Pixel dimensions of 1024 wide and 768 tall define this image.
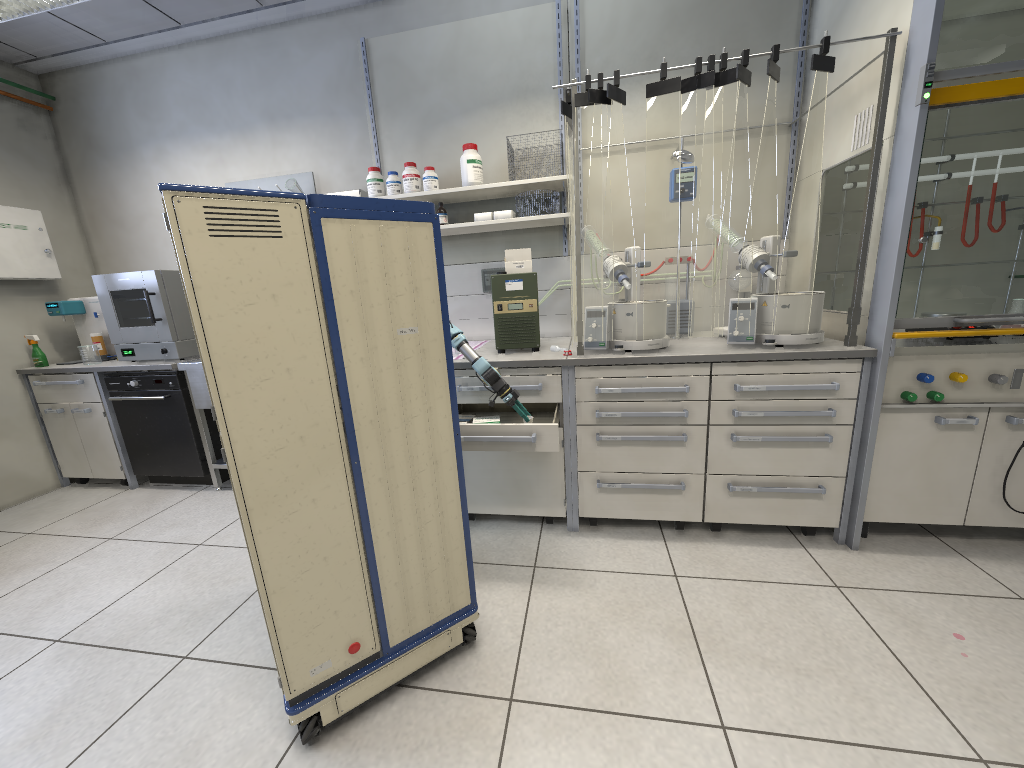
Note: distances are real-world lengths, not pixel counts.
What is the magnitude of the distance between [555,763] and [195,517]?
244.8 centimetres

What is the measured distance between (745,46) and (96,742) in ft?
12.53

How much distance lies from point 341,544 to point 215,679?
829 millimetres

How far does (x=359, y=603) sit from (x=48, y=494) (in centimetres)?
337.0

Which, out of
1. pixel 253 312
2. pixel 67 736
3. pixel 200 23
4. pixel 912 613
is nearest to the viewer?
pixel 253 312

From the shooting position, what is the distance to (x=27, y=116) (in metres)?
2.81

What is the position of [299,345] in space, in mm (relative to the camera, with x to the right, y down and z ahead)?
(-503, -91, 940)

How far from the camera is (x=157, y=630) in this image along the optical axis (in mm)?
1564

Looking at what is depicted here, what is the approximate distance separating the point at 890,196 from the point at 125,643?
3359 millimetres

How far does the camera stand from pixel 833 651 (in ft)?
4.26

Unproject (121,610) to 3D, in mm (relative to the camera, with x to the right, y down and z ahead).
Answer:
(-1656, 960, 1682)

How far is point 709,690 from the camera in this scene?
1.20 metres

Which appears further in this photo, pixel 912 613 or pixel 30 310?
pixel 30 310

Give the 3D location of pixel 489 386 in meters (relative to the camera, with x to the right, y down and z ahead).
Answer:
(-0.098, 0.011, 1.734)

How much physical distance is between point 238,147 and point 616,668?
368.8 centimetres

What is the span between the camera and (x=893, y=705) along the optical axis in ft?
3.70

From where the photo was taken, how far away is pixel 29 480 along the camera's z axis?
2.79 meters

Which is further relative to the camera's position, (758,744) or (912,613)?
(912,613)

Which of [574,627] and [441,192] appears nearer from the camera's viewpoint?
[574,627]

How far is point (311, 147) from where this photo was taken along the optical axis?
8.697ft

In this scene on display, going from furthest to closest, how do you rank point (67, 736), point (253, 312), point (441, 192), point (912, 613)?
point (441, 192) > point (912, 613) > point (67, 736) > point (253, 312)

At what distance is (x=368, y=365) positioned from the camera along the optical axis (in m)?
1.04

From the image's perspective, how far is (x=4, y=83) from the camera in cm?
264.5
